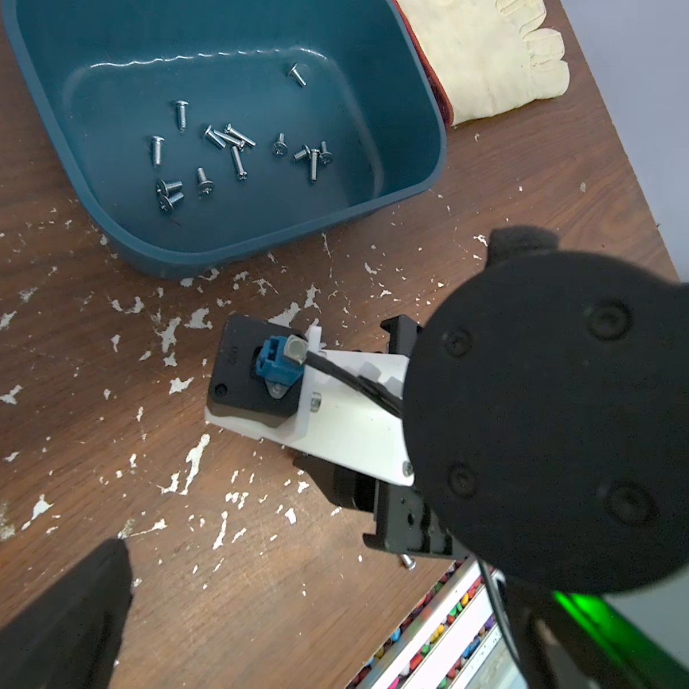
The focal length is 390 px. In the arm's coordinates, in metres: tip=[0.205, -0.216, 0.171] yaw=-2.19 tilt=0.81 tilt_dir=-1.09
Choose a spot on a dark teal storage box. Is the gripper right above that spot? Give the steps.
Dark teal storage box: pixel (109, 61)
Going straight down, the gripper lands at: (199, 486)
Error right in the picture ≈ -0.074 m
Error up in the picture ≈ 0.247 m
Picture right, in the arm's axes = (cos(yaw), sin(yaw)) = (cos(-2.19), sin(-2.19)) = (-0.580, -0.814)
Picture up, in the arm's axes = (-sin(yaw), cos(yaw)) = (0.814, -0.580)
Move = error right · picture right + error up · picture up = -0.074 · (-0.580, -0.814) + 0.247 · (0.814, -0.580) = (0.244, -0.083) m
New position = tip + move = (0.205, -0.216) + (0.244, -0.083) = (0.449, -0.299) m
Length of the move = √(0.244² + (-0.083)²) = 0.258 m
Lined up (within 0.02 m)? 0.258 ≥ 0.02, so no
